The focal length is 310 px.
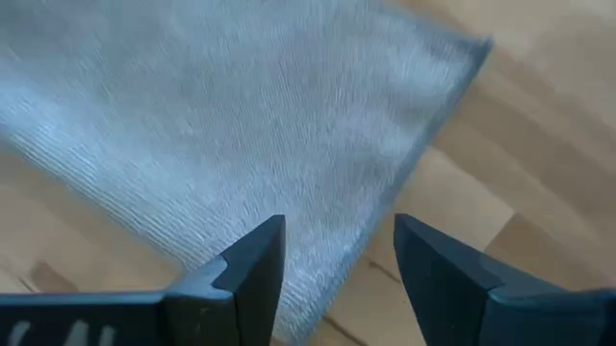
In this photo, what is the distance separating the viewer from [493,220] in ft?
0.450

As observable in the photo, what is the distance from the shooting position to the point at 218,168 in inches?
6.01

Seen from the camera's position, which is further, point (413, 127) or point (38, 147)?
point (38, 147)

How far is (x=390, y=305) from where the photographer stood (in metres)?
0.141

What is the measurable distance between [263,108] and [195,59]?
44 millimetres

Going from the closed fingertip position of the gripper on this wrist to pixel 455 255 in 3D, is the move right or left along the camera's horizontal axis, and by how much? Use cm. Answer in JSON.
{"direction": "right", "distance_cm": 2.3}

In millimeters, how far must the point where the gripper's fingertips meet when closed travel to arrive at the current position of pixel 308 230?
40

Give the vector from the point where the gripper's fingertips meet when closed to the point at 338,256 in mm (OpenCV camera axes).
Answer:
(0, 19, 35)

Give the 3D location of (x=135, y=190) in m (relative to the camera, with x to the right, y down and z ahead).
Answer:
(-0.091, 0.008, 0.157)

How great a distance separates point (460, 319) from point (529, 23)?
0.452 feet

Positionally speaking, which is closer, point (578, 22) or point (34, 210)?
point (578, 22)

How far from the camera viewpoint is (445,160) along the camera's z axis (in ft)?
0.461

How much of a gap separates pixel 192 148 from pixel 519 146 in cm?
15.2

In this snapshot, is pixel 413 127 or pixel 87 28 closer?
pixel 413 127

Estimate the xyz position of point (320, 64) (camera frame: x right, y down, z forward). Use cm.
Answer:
(0.3, -5.3, 14.8)

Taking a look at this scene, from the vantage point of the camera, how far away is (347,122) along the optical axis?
146mm

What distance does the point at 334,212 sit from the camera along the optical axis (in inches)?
5.72

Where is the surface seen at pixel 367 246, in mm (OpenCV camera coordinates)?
(24, 33, 143)

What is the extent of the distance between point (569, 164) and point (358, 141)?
0.092 m

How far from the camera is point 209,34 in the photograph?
156mm

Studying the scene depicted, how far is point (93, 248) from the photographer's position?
6.26 inches

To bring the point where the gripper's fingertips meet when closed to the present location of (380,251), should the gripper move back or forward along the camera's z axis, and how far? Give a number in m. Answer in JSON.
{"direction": "forward", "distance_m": 0.033}

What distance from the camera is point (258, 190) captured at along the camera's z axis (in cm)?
15.0

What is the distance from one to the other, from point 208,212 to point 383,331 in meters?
0.099

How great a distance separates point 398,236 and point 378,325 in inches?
2.49
